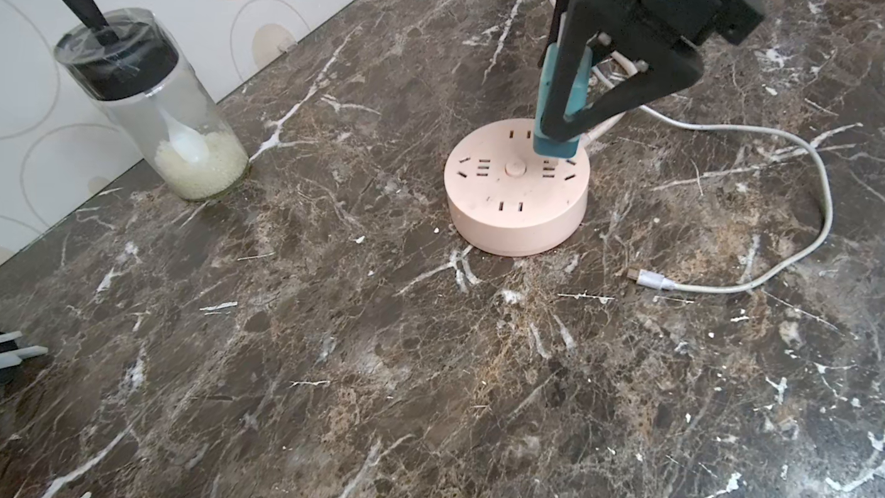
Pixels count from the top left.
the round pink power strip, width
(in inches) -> 3.7 inches
